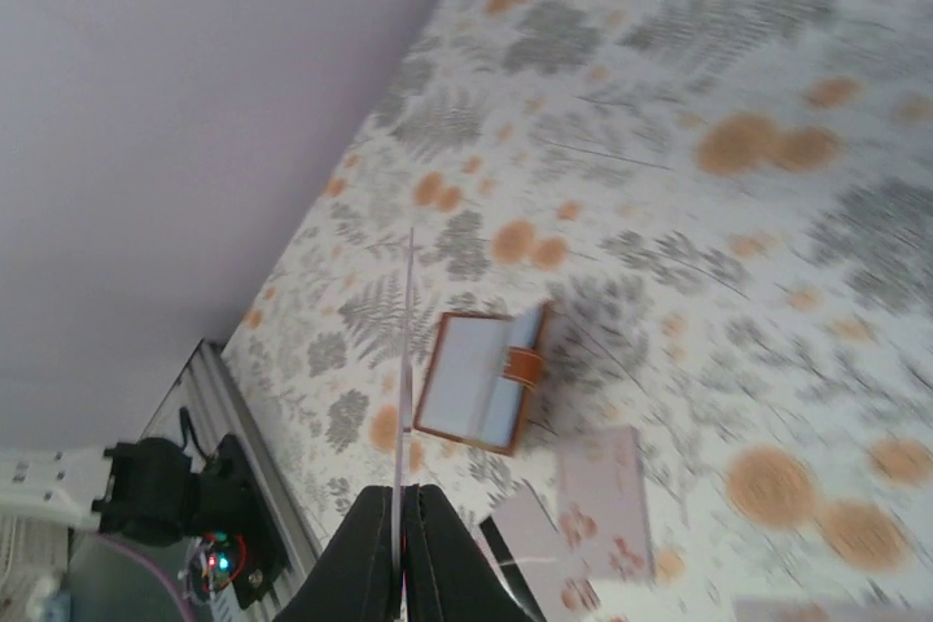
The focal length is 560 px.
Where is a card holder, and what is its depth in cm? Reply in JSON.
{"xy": [485, 375], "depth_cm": 42.6}
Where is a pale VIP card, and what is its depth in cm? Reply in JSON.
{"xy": [603, 502], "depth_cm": 34.0}
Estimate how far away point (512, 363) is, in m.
0.353
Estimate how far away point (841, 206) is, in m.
0.310
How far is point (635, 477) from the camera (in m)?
0.332
